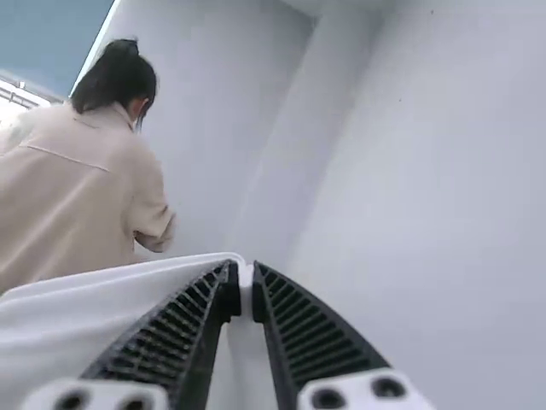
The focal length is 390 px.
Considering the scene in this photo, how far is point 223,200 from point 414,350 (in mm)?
915

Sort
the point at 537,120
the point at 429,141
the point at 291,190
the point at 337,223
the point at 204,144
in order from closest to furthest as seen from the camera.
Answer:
the point at 537,120 < the point at 429,141 < the point at 337,223 < the point at 291,190 < the point at 204,144

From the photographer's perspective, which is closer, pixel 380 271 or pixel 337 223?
pixel 380 271

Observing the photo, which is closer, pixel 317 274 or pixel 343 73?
pixel 317 274

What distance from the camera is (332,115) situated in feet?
3.867

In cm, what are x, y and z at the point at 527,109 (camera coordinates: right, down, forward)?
(35.5, -12.3, 53.0)

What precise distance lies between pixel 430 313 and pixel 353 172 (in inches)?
18.04

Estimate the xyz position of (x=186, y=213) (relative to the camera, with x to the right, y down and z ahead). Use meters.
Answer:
(-0.283, 0.048, 1.339)

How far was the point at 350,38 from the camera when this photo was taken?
3.924ft

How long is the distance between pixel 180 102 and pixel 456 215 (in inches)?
40.44

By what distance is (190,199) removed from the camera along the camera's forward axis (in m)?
1.346

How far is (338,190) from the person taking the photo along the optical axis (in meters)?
1.015

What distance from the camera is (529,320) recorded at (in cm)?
42.4

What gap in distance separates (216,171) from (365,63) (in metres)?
0.605

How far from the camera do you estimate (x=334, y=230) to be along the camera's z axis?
0.946 metres

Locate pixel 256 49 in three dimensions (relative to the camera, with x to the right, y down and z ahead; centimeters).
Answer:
(-4.3, -55.2, 142.2)

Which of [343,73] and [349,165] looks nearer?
[349,165]

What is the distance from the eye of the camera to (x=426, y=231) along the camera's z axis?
2.082 feet

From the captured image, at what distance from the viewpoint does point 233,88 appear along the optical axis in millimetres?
1397

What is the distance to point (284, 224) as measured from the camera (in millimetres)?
1162

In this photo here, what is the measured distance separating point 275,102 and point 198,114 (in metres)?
0.292

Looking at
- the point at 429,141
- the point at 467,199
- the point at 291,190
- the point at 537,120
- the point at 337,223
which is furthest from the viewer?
the point at 291,190

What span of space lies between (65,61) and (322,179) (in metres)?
0.992
